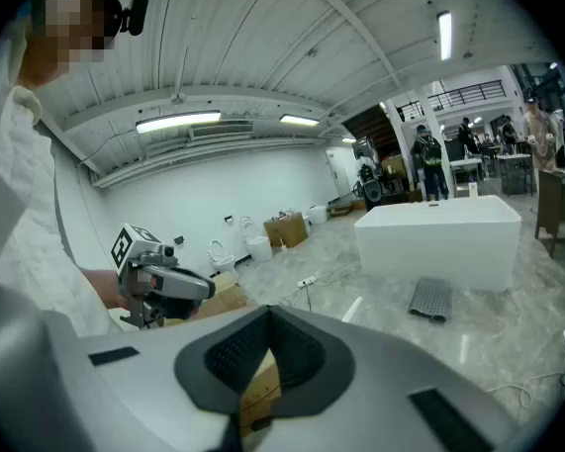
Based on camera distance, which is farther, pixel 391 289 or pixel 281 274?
pixel 281 274

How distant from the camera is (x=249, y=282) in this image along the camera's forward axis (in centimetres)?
223.5

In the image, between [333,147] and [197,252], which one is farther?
[333,147]

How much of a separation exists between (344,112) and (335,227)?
124.62 inches

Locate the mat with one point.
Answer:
(431, 300)

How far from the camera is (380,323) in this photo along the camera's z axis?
0.889 meters

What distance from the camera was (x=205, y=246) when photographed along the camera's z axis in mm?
2778

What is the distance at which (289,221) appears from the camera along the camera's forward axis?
121.78 inches

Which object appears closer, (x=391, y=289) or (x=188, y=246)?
(x=391, y=289)

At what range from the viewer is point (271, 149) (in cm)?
385.9

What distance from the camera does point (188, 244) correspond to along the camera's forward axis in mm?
2596

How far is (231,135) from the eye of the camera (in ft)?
8.765

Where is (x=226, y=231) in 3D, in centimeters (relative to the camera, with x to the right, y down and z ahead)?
(-119.8, 12.3, 304.2)

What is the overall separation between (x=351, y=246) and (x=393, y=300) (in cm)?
128.6

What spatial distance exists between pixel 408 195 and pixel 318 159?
3.066 meters

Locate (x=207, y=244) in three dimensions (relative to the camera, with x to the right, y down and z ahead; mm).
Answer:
(-1525, 379, 2805)

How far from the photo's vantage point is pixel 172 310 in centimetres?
18.3

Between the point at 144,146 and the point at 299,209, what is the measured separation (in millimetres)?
3867
